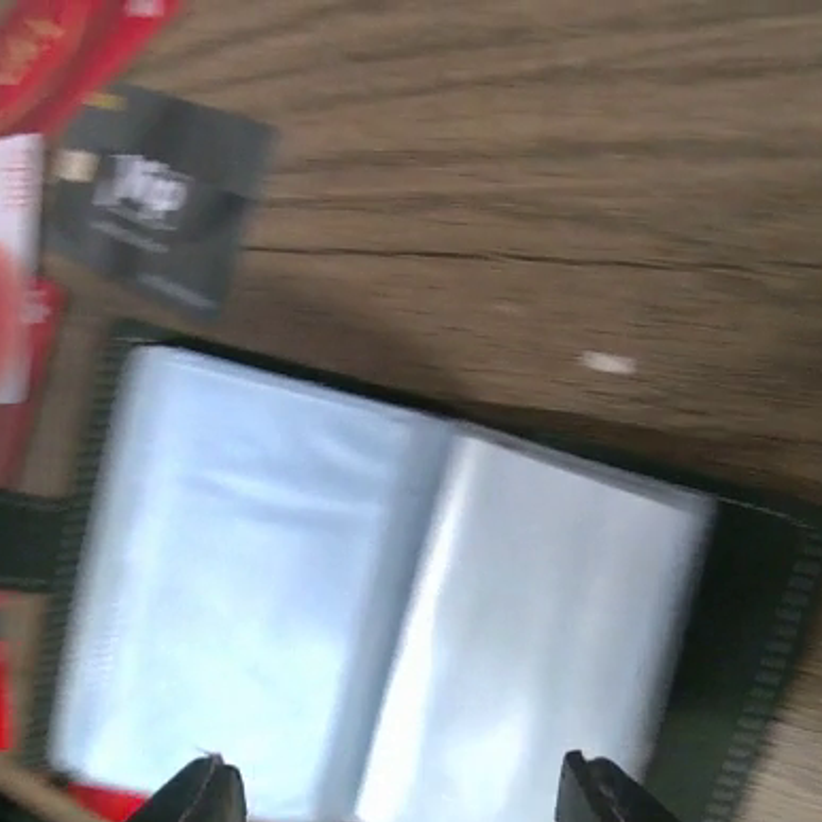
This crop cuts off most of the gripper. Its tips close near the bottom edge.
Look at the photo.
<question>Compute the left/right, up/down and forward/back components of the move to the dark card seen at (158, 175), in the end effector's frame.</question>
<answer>0.068 metres left, then 0.059 metres up, then 0.177 metres forward</answer>
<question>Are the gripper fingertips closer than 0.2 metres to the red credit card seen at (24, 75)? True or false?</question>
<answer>false</answer>
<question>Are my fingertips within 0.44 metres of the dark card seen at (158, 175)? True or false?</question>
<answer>true</answer>
